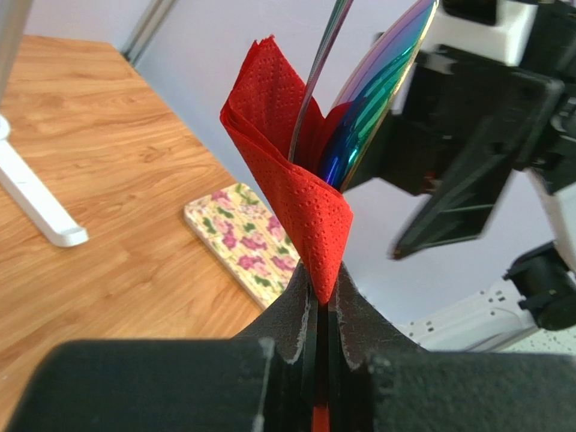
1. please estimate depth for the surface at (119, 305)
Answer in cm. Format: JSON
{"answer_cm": 49.8}
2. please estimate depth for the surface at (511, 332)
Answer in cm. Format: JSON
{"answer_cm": 48.7}
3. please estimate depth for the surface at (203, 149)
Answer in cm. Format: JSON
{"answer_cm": 84.6}
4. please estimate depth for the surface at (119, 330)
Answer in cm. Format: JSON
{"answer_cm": 47.6}
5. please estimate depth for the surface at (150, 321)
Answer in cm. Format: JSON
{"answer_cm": 51.1}
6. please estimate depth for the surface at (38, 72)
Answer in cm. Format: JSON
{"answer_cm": 65.6}
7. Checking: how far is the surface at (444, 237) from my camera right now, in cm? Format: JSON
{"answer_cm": 22.8}
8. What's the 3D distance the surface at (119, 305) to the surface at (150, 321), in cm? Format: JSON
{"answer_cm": 4.2}
